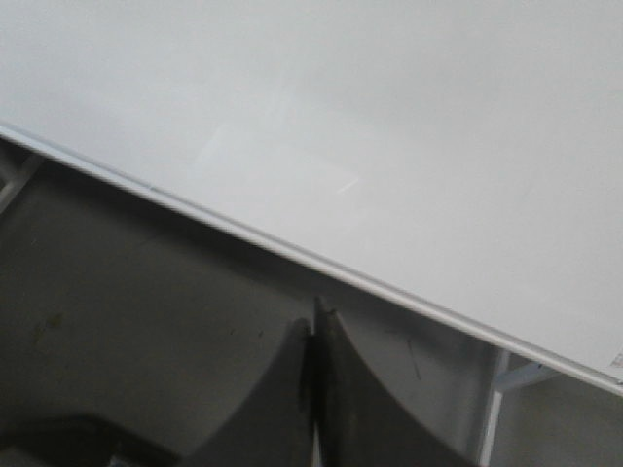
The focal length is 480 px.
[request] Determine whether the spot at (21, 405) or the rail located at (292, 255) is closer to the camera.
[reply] The closer one is the rail located at (292, 255).
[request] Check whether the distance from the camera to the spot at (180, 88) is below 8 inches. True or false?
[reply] False
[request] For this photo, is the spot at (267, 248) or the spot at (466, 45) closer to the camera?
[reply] Going with the spot at (466, 45).
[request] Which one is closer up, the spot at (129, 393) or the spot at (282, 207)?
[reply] The nearer one is the spot at (282, 207).
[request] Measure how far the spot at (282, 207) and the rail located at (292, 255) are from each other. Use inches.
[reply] 2.1 inches or so.
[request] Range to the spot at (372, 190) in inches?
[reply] Maybe 17.7 inches.
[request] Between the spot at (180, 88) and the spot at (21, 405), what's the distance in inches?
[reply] Straight line: 36.9 inches.
